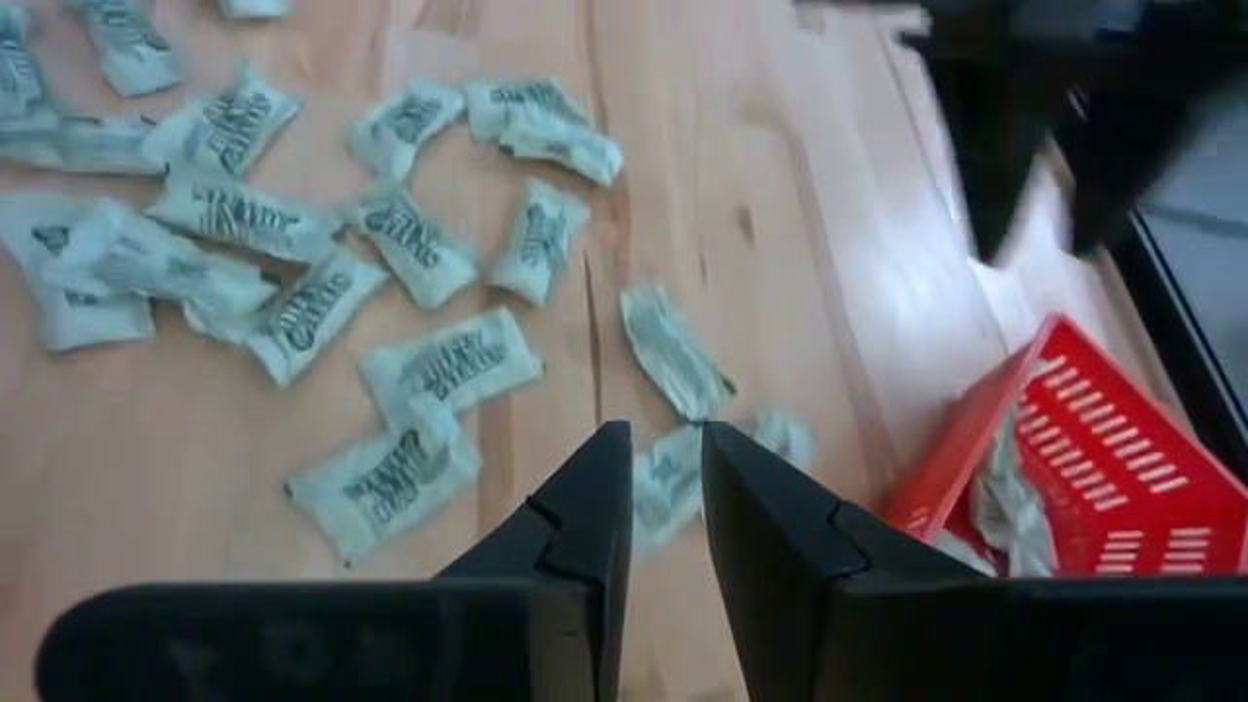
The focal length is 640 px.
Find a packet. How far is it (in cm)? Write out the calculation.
Pixel: (552, 217)
Edge pixels: (512, 230), (566, 256)
Apparent span = √((566 - 512)² + (256 - 230)²) = 60 px
Actual span ≈ 2.4 cm
Distance from the camera = focal length × actual span / apparent span = 640 × 2.4 / 60 = 25.6 cm
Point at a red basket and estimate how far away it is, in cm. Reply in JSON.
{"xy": [1145, 504], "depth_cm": 28.1}
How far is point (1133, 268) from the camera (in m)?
0.398
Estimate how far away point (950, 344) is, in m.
0.322
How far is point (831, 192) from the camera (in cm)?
34.1
